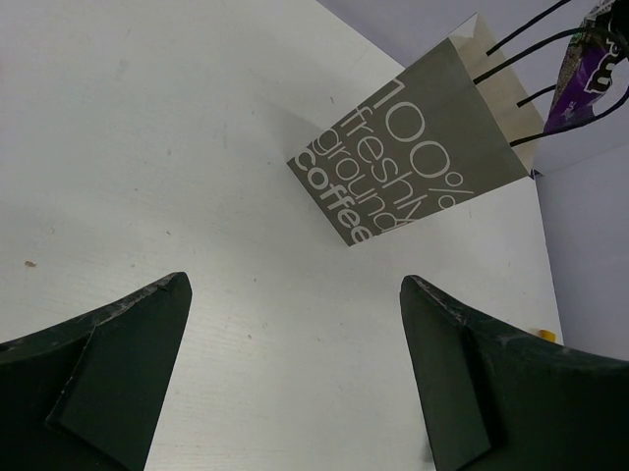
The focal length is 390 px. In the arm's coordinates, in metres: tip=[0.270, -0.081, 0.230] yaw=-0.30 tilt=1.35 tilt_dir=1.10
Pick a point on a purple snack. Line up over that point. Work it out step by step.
Purple snack: pixel (593, 56)
Spot straight below the gripper: (141, 344)
Gap right in the image: about 0.202 m
Gap up in the image: about 0.187 m
Image right, in the arm's axes = (cos(yaw), sin(yaw)) = (cos(-0.30), sin(-0.30)) = (0.955, -0.296)
Image up, in the arm's axes = (-sin(yaw), cos(yaw)) = (0.296, 0.955)
Move = gap right * image right + gap up * image up = 0.202 * (0.955, -0.296) + 0.187 * (0.296, 0.955) = (0.248, 0.119) m
New position = tip + move = (0.270, -0.081) + (0.248, 0.119) = (0.518, 0.038) m
Distance to move = sqrt(0.248^2 + 0.119^2) = 0.275 m
Lined up already (within 0.02 m)? 0.275 >= 0.02, so no
